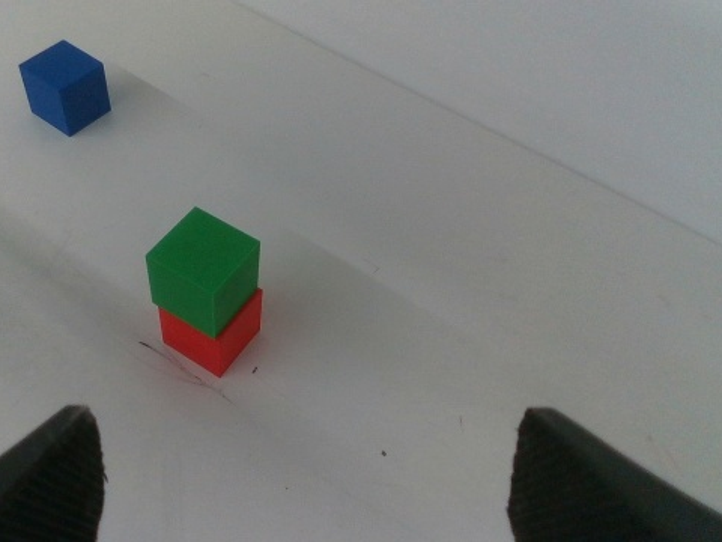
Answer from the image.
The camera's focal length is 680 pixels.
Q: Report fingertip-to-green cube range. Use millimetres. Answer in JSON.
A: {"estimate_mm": 297}
